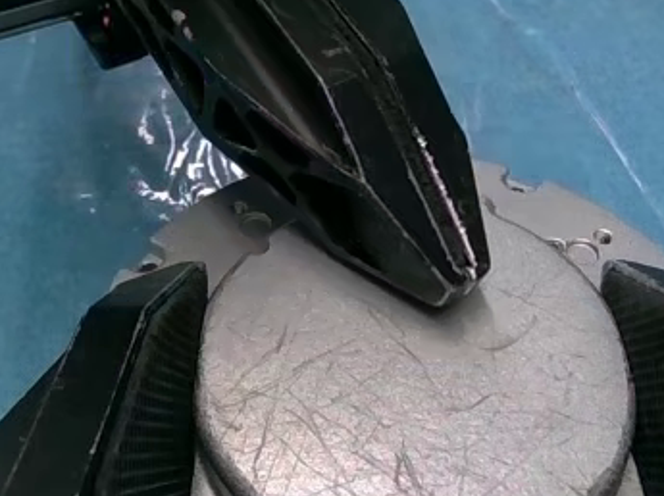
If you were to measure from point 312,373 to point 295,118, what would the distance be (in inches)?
1.20

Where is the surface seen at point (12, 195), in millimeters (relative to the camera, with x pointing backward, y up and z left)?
(-184, 13, 78)

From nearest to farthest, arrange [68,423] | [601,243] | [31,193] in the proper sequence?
[68,423] < [601,243] < [31,193]

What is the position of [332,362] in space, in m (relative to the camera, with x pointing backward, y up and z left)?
(-0.088, -0.013, 0.000)

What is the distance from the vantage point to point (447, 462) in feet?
0.263

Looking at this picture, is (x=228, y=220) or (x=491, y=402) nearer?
(x=491, y=402)

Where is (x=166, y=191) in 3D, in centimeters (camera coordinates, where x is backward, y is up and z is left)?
(-18.4, 1.4, 4.0)

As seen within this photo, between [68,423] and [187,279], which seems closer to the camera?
[68,423]

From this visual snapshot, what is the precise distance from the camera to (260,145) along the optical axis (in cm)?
9.7

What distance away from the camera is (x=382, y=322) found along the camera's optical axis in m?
0.092

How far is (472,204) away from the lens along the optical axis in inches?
3.64

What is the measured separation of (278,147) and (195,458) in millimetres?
39

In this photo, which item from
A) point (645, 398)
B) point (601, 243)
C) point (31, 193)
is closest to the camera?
point (645, 398)

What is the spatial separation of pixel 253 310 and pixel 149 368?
21 millimetres

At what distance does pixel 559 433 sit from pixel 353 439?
0.022 m

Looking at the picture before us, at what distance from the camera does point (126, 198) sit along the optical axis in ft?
0.598

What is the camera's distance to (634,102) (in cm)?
20.2

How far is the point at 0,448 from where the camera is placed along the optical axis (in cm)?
6.5

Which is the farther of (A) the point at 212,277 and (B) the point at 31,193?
(B) the point at 31,193

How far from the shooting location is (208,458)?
8.4cm

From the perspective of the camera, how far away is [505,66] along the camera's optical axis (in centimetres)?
21.3

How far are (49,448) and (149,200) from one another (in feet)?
0.404

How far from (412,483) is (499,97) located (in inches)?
5.73
